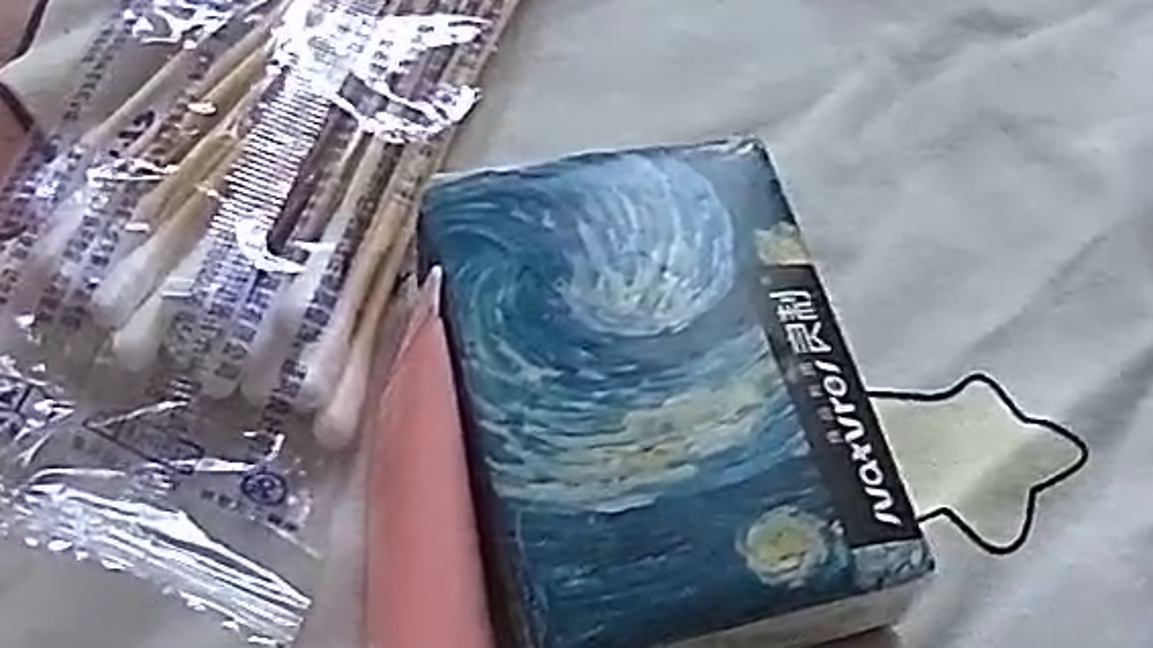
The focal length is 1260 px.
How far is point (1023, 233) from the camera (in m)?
0.183
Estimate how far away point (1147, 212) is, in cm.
18.8
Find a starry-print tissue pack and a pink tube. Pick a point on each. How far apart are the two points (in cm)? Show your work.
Starry-print tissue pack: pixel (673, 408), depth ~ 13.7 cm
Pink tube: pixel (432, 551), depth ~ 13.5 cm
Difference across the image ~ 3.1 cm
Depth difference = 13.7 - 13.5 = 0.2 cm
Distance = sqrt(difference across the image**2 + depth difference**2) = sqrt(3.1**2 + 0.2**2) = 3.1 cm
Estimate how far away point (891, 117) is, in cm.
18.9
